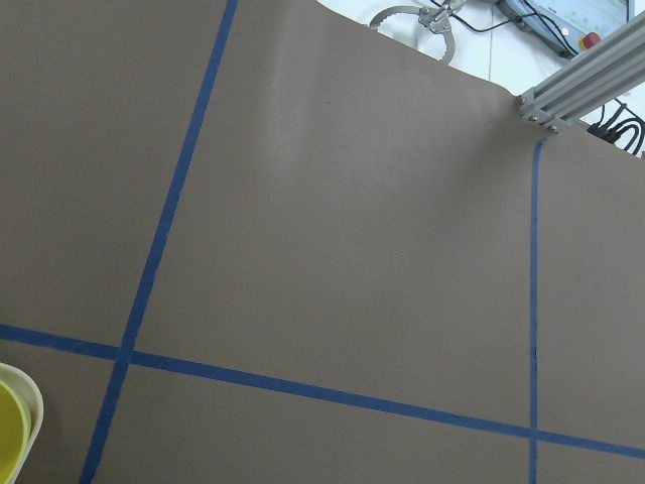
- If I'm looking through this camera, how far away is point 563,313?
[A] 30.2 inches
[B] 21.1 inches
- [B]
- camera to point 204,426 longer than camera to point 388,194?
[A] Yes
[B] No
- [B]
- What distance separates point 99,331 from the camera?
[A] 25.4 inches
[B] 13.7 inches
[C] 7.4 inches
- [B]
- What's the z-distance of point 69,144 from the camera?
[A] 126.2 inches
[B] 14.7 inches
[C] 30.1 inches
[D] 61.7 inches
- [B]
